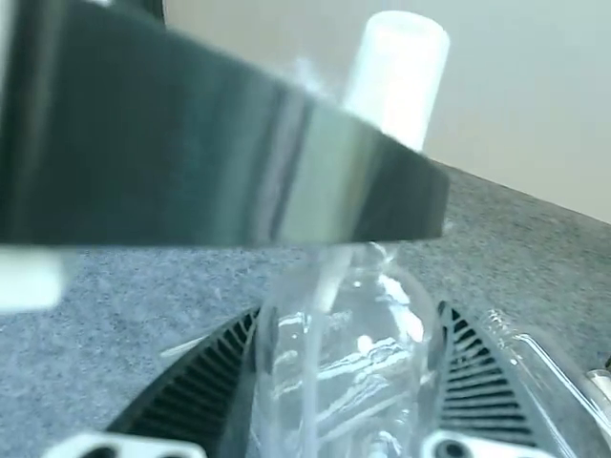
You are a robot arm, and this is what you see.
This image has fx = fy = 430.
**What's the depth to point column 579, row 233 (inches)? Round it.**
Depth: 15in.

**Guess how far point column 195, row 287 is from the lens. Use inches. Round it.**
Point column 195, row 287 sits about 12in away.

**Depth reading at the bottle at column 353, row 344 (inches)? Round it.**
Around 4in.

